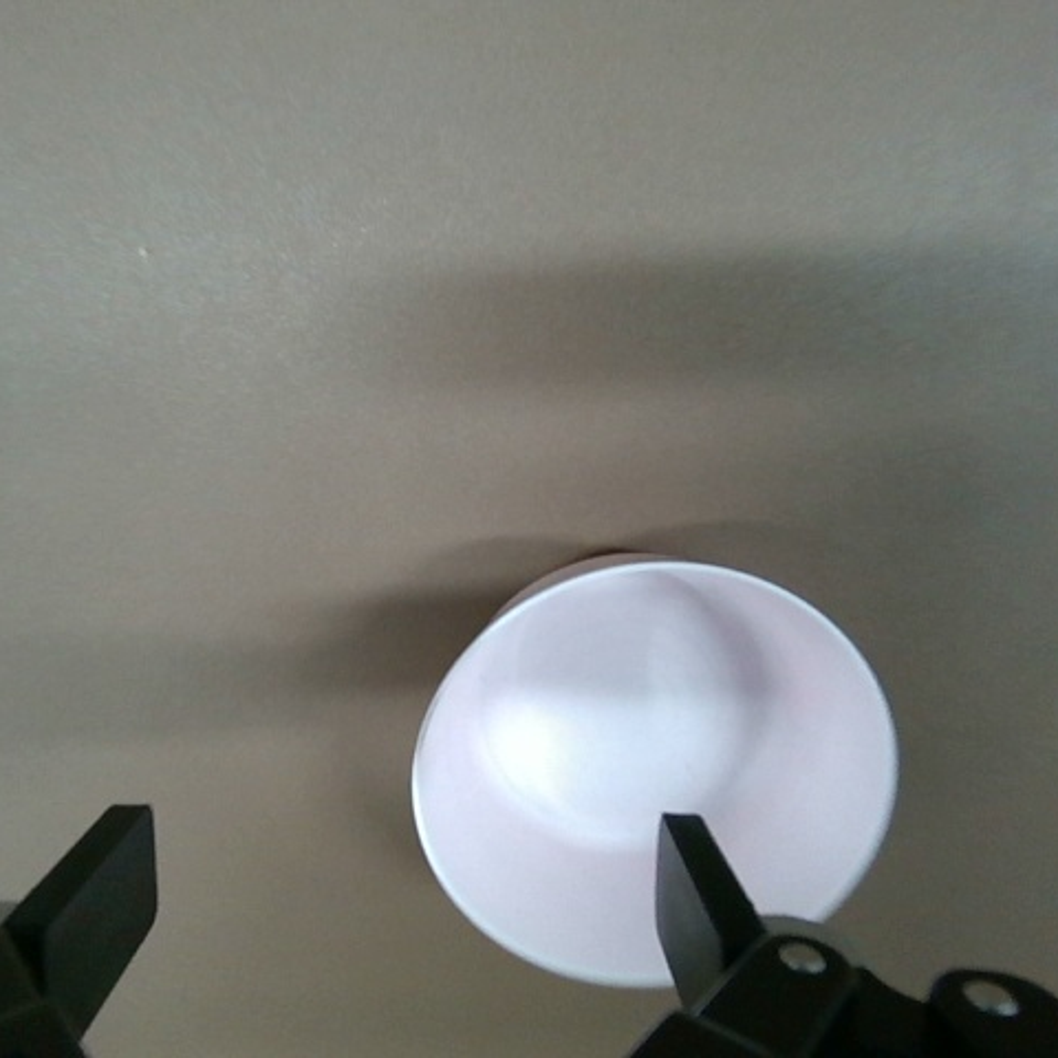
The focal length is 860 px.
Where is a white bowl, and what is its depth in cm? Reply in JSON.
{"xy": [646, 684], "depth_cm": 24.4}
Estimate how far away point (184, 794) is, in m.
0.262
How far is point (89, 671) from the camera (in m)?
0.252
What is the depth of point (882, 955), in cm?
27.2
